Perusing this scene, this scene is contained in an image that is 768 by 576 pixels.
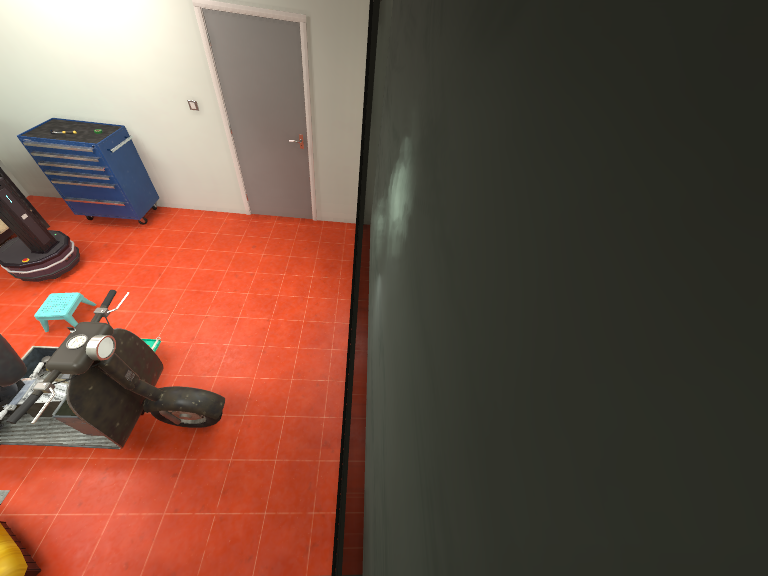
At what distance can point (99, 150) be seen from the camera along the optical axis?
2.86 meters

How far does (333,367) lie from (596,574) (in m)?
2.57

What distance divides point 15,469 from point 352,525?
7.095 ft

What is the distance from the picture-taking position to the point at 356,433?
230.1 centimetres

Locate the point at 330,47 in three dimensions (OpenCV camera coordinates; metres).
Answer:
(-0.474, -2.131, 2.689)

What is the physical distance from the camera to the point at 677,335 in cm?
15.0

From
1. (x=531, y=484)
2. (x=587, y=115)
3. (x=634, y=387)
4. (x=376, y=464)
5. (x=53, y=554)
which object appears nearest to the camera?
(x=634, y=387)

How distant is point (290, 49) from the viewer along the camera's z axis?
2.70m

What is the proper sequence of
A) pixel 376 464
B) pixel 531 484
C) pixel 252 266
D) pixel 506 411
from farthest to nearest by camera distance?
pixel 252 266, pixel 376 464, pixel 506 411, pixel 531 484

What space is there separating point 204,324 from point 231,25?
8.497 feet

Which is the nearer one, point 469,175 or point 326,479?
point 469,175

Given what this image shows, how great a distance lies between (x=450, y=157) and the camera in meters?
0.56

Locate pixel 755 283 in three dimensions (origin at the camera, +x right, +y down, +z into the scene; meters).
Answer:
(0.149, -0.002, 0.122)

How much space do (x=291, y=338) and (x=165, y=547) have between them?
1520 millimetres

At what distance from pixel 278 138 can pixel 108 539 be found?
3.44 meters

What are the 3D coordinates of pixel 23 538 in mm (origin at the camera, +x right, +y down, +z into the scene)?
(-2042, 1419, 1719)

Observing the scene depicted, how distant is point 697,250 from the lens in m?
0.14

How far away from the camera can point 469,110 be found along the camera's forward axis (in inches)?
18.60

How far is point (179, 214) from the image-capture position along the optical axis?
3778 millimetres

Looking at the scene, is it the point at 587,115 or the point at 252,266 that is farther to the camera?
the point at 252,266

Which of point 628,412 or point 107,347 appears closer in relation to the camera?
point 628,412

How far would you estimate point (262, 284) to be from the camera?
3176mm

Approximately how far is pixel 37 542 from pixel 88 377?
44.64 inches
